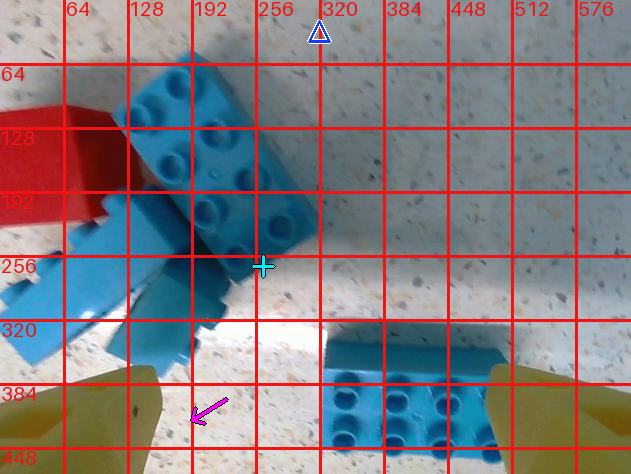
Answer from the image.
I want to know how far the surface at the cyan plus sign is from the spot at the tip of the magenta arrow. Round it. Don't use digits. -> Eight centimetres
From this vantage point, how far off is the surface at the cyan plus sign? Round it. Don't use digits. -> Twelve centimetres
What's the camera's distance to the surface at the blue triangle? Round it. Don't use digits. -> Twelve centimetres
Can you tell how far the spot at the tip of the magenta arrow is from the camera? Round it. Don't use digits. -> Sixteen centimetres
